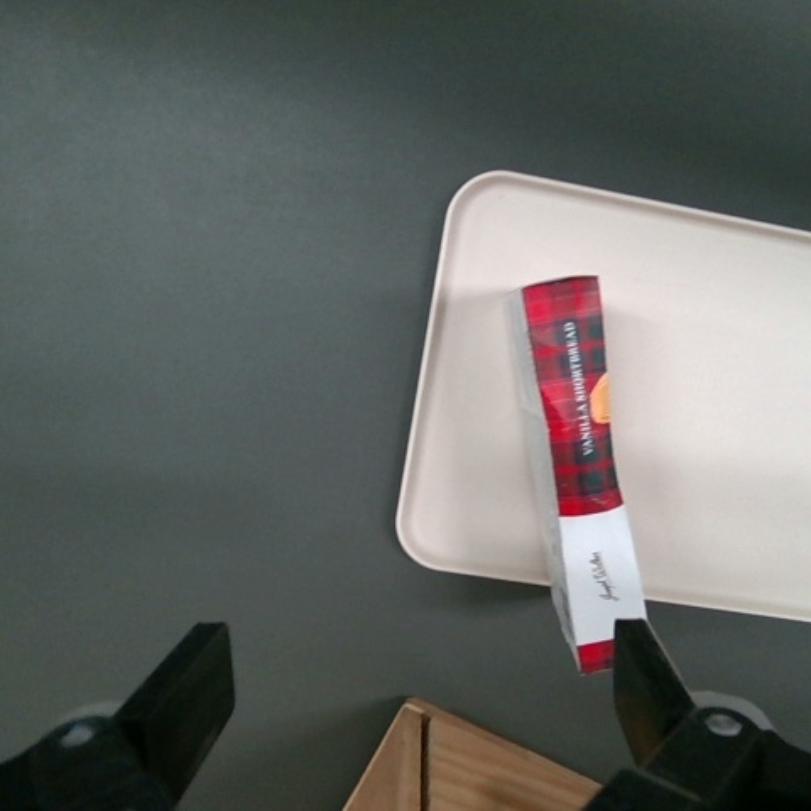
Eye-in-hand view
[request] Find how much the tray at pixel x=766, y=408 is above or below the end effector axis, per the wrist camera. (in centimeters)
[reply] A correction of 0.9 centimeters up.
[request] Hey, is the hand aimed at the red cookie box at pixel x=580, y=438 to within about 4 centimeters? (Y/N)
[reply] N
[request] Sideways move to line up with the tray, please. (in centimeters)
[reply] 21.8 centimeters right, roughly.
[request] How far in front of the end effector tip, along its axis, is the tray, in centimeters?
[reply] 28.6 centimeters forward.
